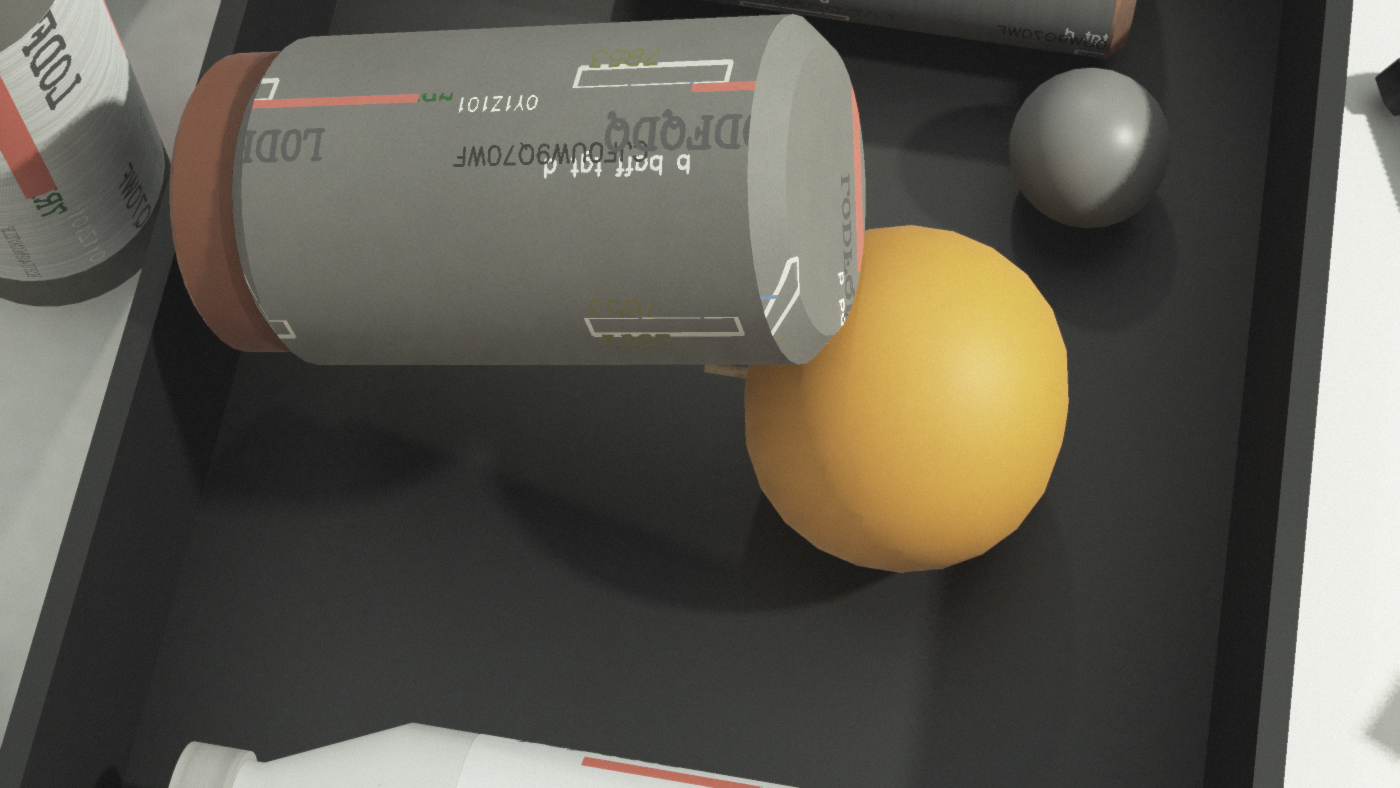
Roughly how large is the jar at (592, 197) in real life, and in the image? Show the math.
True size: about 14.9 cm
Endpoints: (170, 215), (864, 186)
Size in the image = sqrt((864 - 170)^2 + (215 - 186)^2) = 695 px
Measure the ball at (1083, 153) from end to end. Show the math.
True size: about 3.9 cm
Endpoints: (1033, 204), (1146, 91)
Size in the image = sqrt((1146 - 1033)^2 + (204 - 91)^2) = 160 px
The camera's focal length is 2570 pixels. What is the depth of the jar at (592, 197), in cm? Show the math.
Distance from the camera = focal length * true size / size in the image = 2570 * 14.9 / 695 = 55.1 cm
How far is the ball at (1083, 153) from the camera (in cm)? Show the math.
Distance from the camera = focal length * true size / size in the image = 2570 * 3.9 / 160 = 62.6 cm
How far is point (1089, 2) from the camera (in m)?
0.636
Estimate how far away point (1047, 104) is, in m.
0.629
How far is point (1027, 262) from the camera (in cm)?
65.1
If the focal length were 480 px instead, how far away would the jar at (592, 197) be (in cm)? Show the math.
Distance from the camera = focal length * true size / size in the image = 480 * 14.9 / 695 = 10.3 cm
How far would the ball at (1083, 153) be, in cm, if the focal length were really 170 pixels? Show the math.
Distance from the camera = focal length * true size / size in the image = 170 * 3.9 / 160 = 4.1 cm
